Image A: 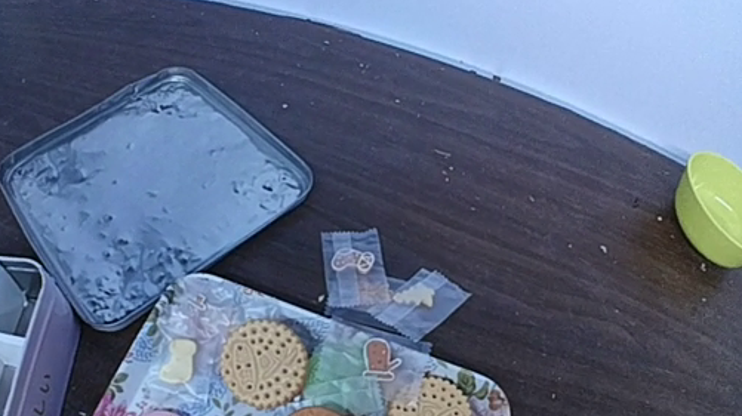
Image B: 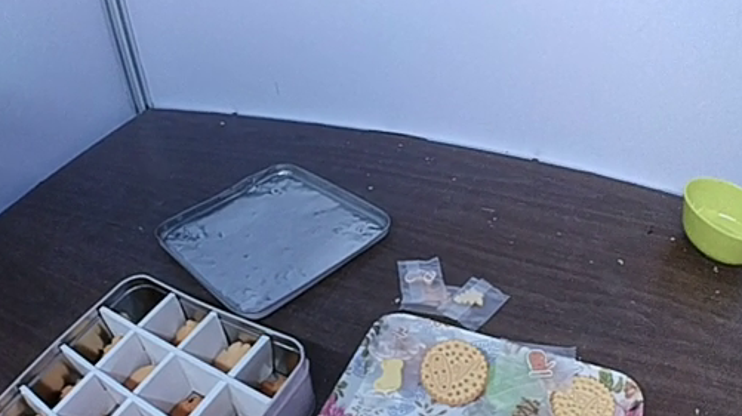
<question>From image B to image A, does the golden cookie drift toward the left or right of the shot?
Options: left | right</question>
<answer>left</answer>
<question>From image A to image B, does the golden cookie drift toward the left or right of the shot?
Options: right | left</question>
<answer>right</answer>
